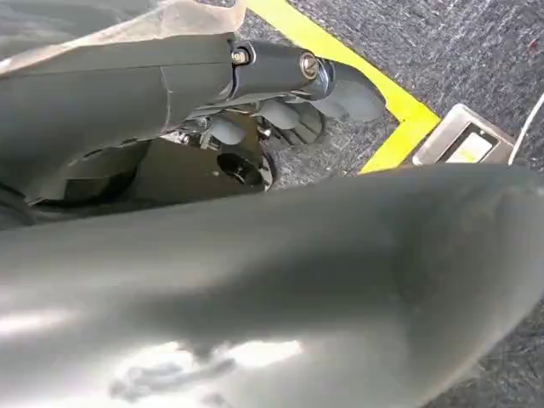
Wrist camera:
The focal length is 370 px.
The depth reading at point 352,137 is 68.0 centimeters.
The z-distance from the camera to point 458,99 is 59.0 centimeters.
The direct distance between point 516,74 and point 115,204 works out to 60.5 centimeters.
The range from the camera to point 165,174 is 28.0 centimeters.
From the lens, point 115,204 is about 23.1 centimeters away.
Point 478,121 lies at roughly 58.8 centimeters from the camera.
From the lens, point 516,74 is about 54.7 centimeters away.
